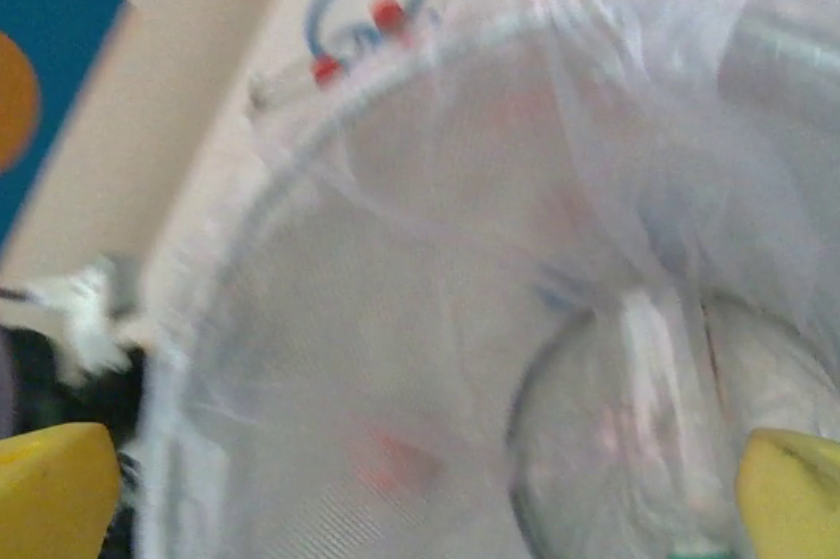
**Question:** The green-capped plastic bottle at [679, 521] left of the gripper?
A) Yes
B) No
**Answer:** B

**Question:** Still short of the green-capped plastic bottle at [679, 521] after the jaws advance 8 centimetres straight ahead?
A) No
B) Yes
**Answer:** B

